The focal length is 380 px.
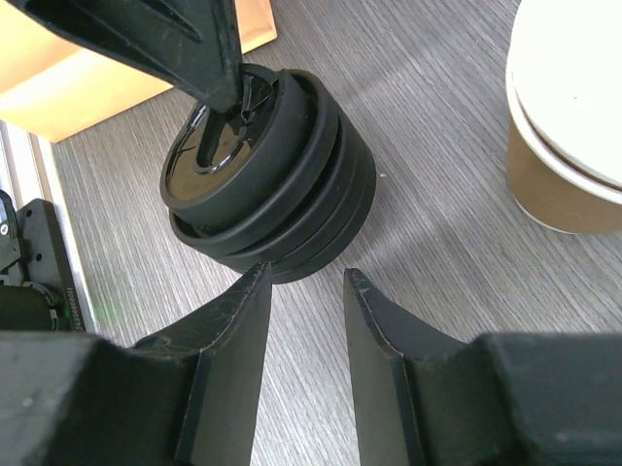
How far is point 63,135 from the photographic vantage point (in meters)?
0.306

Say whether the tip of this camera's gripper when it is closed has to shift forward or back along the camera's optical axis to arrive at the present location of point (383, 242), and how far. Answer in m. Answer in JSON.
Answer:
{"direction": "forward", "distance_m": 0.061}

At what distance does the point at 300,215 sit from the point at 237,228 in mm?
25

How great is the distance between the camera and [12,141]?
13.15 inches

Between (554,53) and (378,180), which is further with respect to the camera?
(378,180)

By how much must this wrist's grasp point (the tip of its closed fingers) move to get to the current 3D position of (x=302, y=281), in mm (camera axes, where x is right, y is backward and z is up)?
(-3, -71, -10)

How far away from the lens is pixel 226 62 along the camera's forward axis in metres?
0.146

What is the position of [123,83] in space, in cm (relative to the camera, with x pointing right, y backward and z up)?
(-13.5, -27.1, 10.7)

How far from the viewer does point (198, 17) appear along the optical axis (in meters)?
0.131

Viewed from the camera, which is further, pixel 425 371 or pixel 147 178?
pixel 147 178

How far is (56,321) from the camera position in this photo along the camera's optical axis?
25.5 centimetres

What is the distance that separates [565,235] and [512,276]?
1.24 inches

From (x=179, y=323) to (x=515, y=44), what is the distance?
11.5cm

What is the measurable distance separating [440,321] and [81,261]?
0.253 m

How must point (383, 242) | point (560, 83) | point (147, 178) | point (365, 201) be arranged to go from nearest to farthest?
point (560, 83) < point (365, 201) < point (383, 242) < point (147, 178)

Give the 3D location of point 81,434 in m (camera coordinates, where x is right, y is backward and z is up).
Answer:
(-0.021, -0.035, -0.019)

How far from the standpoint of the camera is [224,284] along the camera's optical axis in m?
0.236

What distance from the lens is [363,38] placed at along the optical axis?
242 mm

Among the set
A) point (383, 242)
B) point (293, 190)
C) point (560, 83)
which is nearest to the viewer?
point (560, 83)

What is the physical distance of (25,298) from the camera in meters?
0.246

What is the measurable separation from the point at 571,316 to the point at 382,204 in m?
0.106

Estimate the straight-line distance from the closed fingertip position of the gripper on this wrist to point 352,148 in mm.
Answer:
56

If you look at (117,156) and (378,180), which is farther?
(117,156)

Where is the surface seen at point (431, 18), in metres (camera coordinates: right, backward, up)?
(0.072, -0.230, 0.130)

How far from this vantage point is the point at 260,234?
0.140 metres

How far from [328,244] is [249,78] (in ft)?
0.250

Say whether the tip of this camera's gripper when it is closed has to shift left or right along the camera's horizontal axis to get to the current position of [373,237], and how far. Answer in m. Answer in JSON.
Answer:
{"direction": "right", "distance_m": 0.037}
